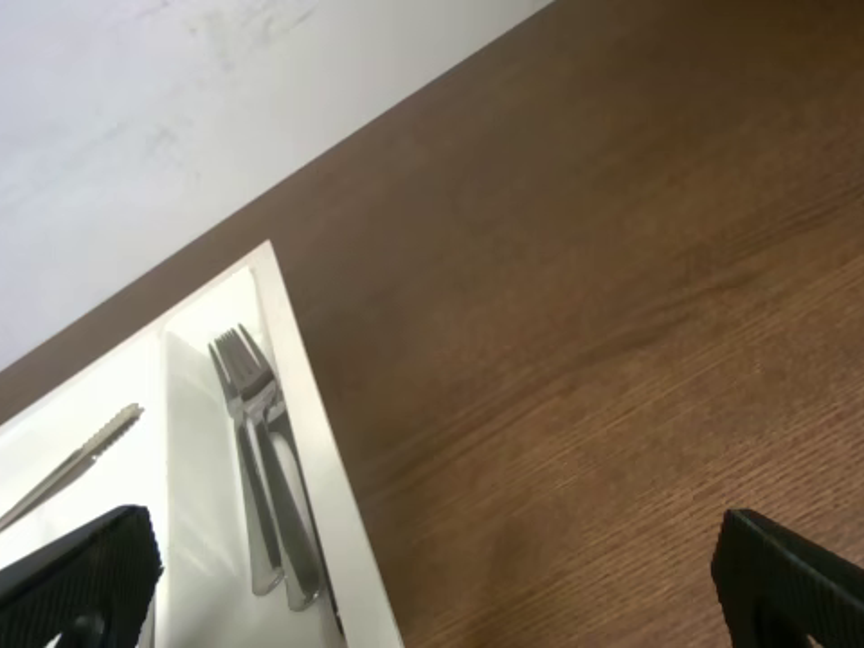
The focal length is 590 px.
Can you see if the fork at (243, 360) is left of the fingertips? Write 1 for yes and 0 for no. 1
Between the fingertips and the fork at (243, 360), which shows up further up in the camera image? the fork at (243, 360)
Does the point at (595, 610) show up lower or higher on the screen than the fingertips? lower
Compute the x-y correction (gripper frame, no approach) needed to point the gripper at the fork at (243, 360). left by 119mm, down by 105mm
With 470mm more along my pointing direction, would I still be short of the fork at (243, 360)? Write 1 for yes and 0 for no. 0
